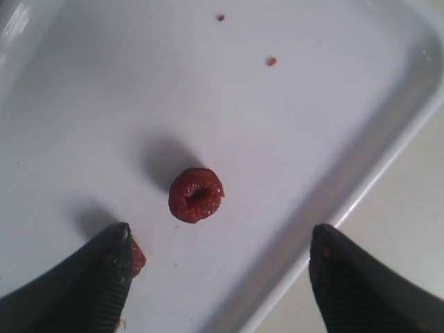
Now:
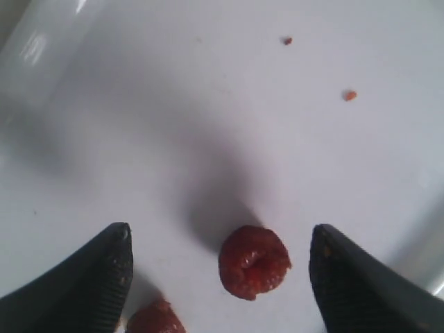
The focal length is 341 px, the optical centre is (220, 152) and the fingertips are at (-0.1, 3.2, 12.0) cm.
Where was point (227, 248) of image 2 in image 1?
[175, 184]
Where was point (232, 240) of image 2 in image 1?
[179, 179]
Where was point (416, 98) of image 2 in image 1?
[325, 62]
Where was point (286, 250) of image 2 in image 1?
[220, 183]
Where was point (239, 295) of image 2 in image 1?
[183, 219]
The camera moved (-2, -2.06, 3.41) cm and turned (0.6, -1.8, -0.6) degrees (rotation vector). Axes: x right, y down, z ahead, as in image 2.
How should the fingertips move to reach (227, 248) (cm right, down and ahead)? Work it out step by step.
In image 1: (175, 184)
Lens distortion: small
Corrected for the turn = (175, 184) rotated by (-0.6, 1.8, 0.6) degrees = (185, 187)
Disparity in y = 187 - 248 = -61 px
Pixels from centre = 187 - 152 = 35 px
Depth = (focal length · move down - pixels from centre · move ahead) / disparity = (341 · (-2.06) - 35 · 3.41) / (-61) = (-702.46 - 119.35) / (-61) = -821.81 / (-61) = 13.5 cm
Right of the camera = (x - centre x) · depth / focal length = (227 - 220) · 13.5 / 341 = 0.3 cm
Down from the camera = (y - centre y) · depth / focal length = (248 - 152) · 13.5 / 341 = 3.8 cm
Offset = (right, down, depth) - fingertips = (0.3, 3.8, 13.5) - (-0.1, 3.2, 12.0) = (0.4, 0.6, 1.5) cm
Between the fingers? maybe
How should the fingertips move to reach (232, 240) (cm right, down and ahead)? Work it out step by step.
In image 1: (179, 179)
Lens distortion: small
Corrected for the turn = (179, 179) rotated by (-0.6, 1.8, 0.6) degrees = (190, 182)
Disparity in y = 182 - 240 = -58 px
Pixels from centre = 182 - 152 = 30 px
Depth = (focal length · move down - pixels from centre · move ahead) / disparity = (341 · (-2.06) - 30 · 3.41) / (-58) = (-702.46 - 102.3) / (-58) = -804.76 / (-58) = 13.9 cm
Right of the camera = (x - centre x) · depth / focal length = (232 - 220) · 13.9 / 341 = 0.5 cm
Down from the camera = (y - centre y) · depth / focal length = (240 - 152) · 13.9 / 341 = 3.6 cm
Offset = (right, down, depth) - fingertips = (0.5, 3.6, 13.9) - (-0.1, 3.2, 12.0) = (0.6, 0.4, 1.9) cm
Between the fingers? no
